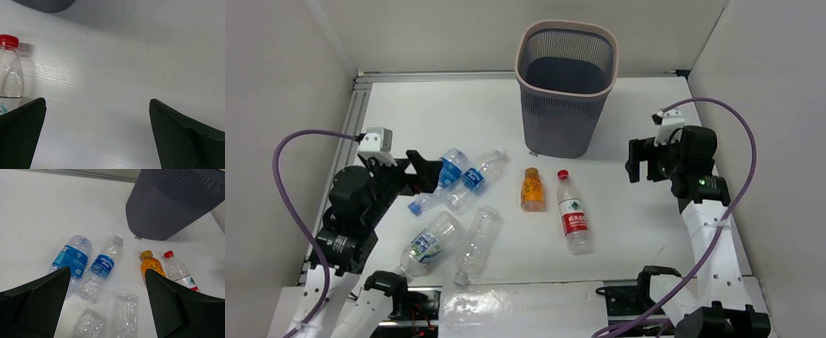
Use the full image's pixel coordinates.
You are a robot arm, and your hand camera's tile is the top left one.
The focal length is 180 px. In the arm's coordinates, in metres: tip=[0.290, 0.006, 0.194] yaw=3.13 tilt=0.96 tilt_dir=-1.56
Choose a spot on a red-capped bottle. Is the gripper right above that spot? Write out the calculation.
Red-capped bottle: pixel (2, 78)
Spot straight below the gripper: (103, 99)
Error right in the picture ≈ -0.159 m
Error up in the picture ≈ 0.032 m
Picture right, in the arm's axes = (cos(yaw), sin(yaw)) = (cos(3.13), sin(3.13)) = (-1.000, 0.012)
Picture up, in the arm's axes = (-sin(yaw), cos(yaw)) = (-0.012, -1.000)
Move = error right * picture right + error up * picture up = -0.159 * (-1.000, 0.012) + 0.032 * (-0.012, -1.000) = (0.159, -0.034) m
Target = tip + move = (0.290, 0.006) + (0.159, -0.034) = (0.449, -0.028) m
Length of the move = sqrt(0.159^2 + (-0.034)^2) = 0.163 m
Lined up (within 0.02 m)? 0.163 >= 0.02, so no
